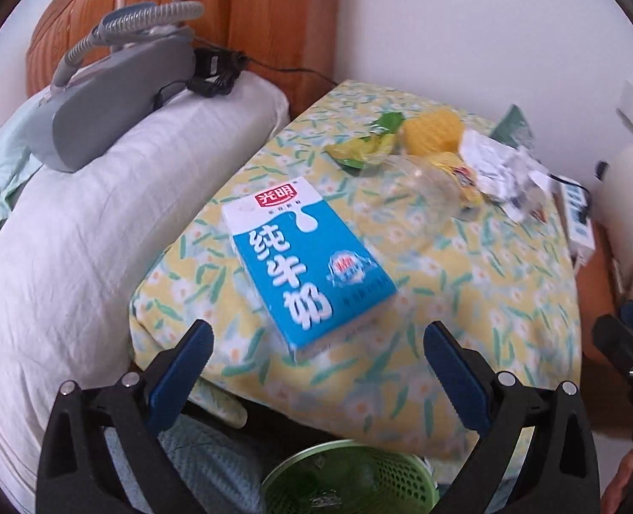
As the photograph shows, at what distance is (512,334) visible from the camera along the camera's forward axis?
155 millimetres

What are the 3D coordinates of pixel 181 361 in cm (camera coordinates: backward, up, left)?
(-7.7, -3.7, 4.7)

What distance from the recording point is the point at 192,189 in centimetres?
22.0

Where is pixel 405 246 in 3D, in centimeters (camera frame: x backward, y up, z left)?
(-19.9, 0.8, -7.1)

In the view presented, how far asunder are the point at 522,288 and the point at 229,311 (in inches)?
9.44

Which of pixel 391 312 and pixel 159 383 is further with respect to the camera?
pixel 391 312

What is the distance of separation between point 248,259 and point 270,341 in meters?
0.054

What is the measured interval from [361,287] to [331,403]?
7.2cm

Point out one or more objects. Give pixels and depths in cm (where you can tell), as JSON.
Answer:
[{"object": "yellow wrapper", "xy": [433, 134], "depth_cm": 21.5}, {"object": "green mesh basket", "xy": [348, 487]}, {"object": "clear plastic cup", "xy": [407, 203]}, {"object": "green wrapper", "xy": [365, 144], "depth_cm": 25.2}, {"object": "yellow floral cloth", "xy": [492, 284], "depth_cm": 18.0}]

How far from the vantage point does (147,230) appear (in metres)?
0.184

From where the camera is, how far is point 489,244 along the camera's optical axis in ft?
0.669

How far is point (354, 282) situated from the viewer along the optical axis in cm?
13.2

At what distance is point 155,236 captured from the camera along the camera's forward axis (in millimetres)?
190

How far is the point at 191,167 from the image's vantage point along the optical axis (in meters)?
0.218

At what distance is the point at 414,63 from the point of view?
0.367 meters

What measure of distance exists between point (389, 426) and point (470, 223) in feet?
0.626

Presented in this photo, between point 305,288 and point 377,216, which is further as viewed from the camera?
point 377,216

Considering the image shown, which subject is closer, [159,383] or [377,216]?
[159,383]
